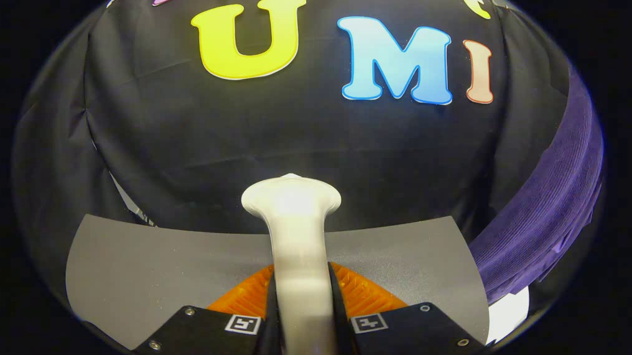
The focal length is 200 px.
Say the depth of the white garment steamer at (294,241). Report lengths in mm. 129 mm.
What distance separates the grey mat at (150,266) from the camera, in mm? 140 mm.
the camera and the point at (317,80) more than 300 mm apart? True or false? True.
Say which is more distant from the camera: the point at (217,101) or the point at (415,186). The point at (415,186).
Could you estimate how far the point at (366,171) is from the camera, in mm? 702 mm.
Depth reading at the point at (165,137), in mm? 484 mm.
